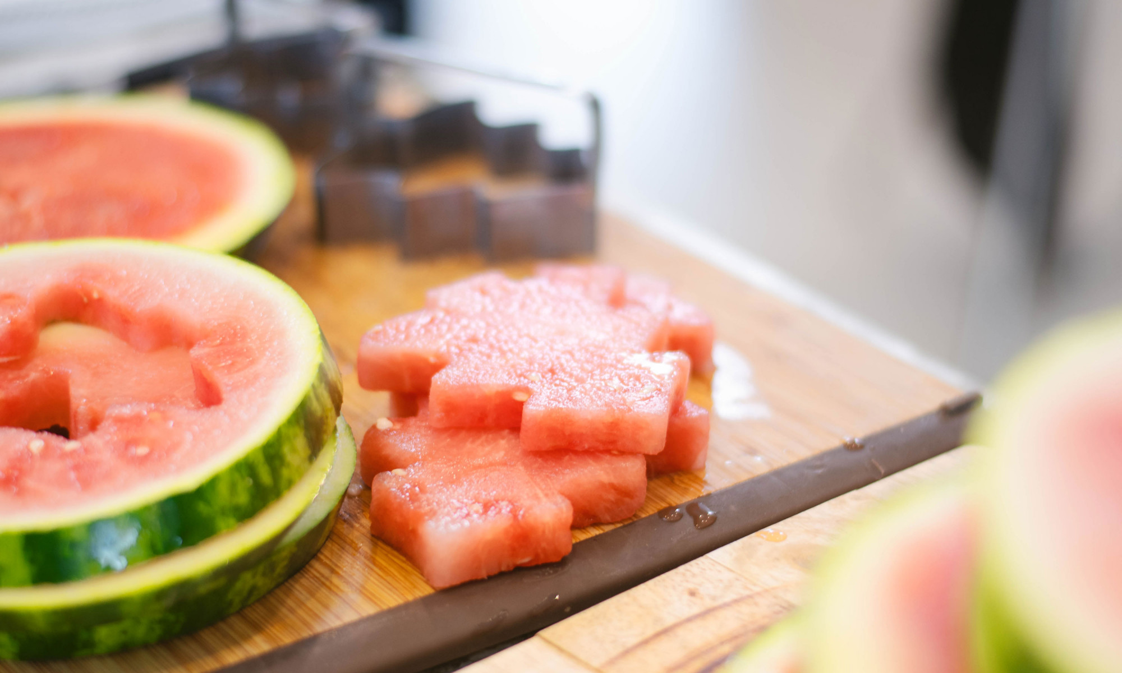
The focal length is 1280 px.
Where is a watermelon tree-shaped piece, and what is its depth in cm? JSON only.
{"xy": [500, 490], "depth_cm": 33.9}
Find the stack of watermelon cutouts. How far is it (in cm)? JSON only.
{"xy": [526, 413], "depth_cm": 34.5}
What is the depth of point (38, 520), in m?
0.290
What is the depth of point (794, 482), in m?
0.369
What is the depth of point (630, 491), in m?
0.350
